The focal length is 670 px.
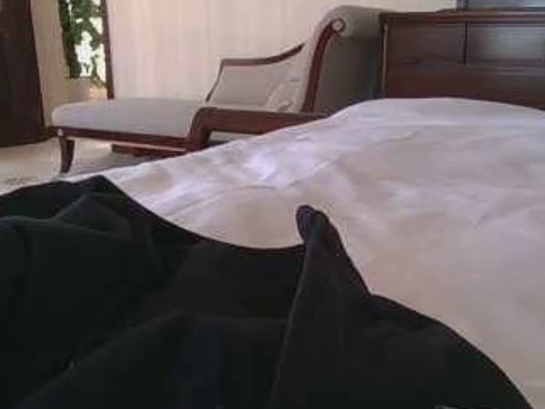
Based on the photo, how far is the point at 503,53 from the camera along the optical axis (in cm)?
287.2

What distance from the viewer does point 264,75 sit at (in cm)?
385.2

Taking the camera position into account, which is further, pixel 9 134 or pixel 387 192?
pixel 9 134

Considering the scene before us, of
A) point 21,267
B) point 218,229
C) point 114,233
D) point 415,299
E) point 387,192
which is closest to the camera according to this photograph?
point 21,267

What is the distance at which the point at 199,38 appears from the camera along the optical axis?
4.23m

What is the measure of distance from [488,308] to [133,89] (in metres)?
4.39

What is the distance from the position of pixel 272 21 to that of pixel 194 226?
3557 millimetres

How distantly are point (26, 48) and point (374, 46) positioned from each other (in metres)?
2.87

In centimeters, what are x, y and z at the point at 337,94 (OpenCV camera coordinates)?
(30.9, -51.9, 321.8)

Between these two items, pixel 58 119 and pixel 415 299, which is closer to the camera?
pixel 415 299

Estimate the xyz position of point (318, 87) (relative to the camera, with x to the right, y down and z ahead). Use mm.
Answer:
(211, -526, 3083)

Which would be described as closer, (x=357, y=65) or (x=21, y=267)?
(x=21, y=267)

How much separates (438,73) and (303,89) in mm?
614

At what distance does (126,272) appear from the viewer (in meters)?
0.29

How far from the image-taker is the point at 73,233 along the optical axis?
282mm

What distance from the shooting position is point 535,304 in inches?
16.36

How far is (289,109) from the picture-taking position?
3.19m

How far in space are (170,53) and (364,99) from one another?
1503 millimetres

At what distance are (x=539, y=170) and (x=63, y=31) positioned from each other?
195.52 inches

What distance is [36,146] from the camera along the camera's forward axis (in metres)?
4.93

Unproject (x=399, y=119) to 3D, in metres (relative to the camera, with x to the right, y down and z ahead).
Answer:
(0.241, -0.159, 1.271)

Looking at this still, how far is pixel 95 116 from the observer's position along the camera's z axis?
3.79m

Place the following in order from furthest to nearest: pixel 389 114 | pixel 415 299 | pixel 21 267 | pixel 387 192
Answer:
pixel 389 114 > pixel 387 192 > pixel 415 299 > pixel 21 267
